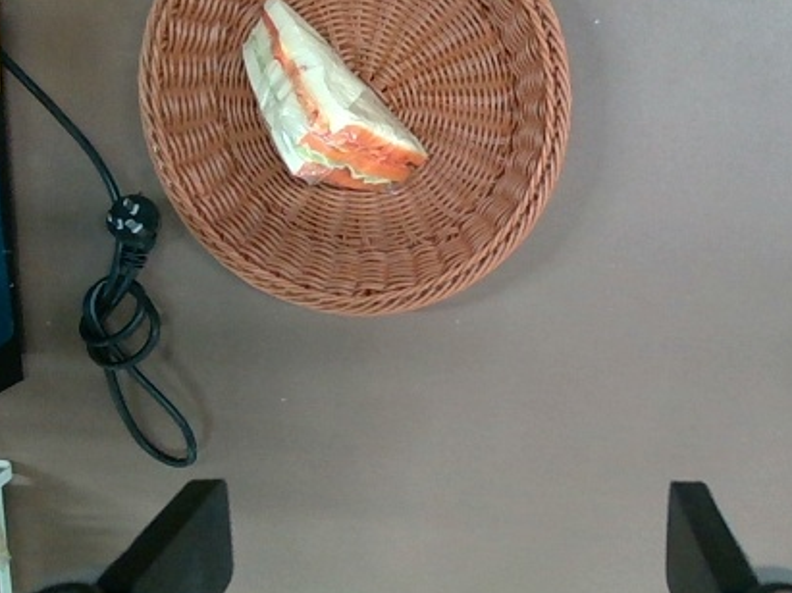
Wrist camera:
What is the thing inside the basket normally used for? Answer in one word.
Eating
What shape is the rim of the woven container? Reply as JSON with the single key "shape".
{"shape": "round"}
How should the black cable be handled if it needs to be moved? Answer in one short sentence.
Lift it gently by its knotted loop and avoid pulling hard on the cord.
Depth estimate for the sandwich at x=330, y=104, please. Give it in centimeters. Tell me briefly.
The depth of the sandwich at x=330, y=104 is 43.4 centimeters.
